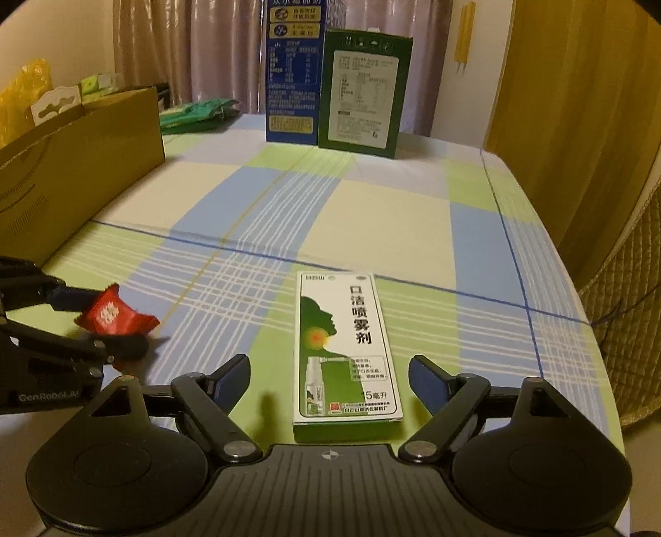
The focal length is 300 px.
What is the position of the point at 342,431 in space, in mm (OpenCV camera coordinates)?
(6, 73, 143)

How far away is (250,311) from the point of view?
0.22 metres

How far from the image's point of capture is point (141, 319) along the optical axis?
17.1cm

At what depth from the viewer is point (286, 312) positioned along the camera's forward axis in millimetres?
220

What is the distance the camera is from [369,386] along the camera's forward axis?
0.15 metres

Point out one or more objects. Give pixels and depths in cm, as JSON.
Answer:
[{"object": "table", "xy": [384, 214], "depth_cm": 31.9}, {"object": "tall blue carton", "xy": [291, 74], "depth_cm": 37.3}, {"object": "green packet", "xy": [198, 115], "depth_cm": 46.4}, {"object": "white-and-green throat spray box", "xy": [345, 346], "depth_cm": 16.7}, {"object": "dark green carton", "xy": [364, 92], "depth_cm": 36.9}, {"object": "open cardboard box", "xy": [82, 165], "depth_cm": 25.0}]

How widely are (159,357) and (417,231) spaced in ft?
0.85

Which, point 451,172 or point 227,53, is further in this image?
point 227,53

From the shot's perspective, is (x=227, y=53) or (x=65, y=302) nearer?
(x=65, y=302)

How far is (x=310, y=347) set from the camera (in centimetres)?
16.5

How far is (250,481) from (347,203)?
312 millimetres

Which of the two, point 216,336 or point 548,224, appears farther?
point 548,224

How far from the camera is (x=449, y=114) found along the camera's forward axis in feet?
2.81

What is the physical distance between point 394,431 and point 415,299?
11.0 cm

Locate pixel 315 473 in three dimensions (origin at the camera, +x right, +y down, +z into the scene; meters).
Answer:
(-0.003, 0.035, 0.051)

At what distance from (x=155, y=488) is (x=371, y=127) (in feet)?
1.51

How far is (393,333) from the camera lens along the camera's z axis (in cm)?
21.2

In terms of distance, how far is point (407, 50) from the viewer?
31.1 cm
